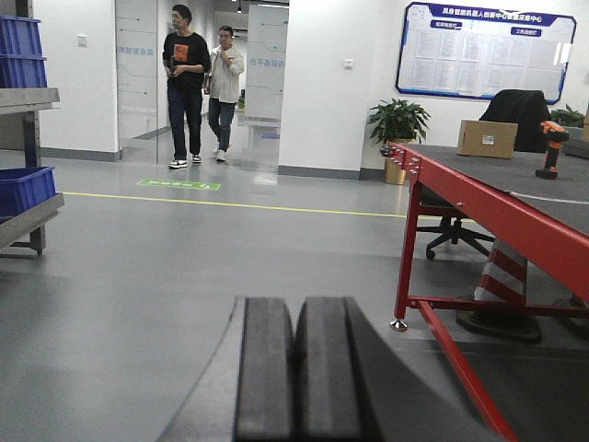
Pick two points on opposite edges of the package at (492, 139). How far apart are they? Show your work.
True span ≈ 23.2 cm
Edges: (459, 136), (514, 141)
Span in the image = √((514 − 459)² + (141 − 136)²) = 55 px
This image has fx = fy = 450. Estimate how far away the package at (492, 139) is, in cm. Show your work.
Depth = focal length × true span ÷ span in the image = 450 × 23.2 ÷ 55 = 189.8 cm
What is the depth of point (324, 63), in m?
4.684
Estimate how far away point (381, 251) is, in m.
2.850
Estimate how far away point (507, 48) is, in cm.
488.9
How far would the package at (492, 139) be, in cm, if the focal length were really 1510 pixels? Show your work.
Depth = focal length × true span ÷ span in the image = 1510 × 23.2 ÷ 55 = 636.9 cm
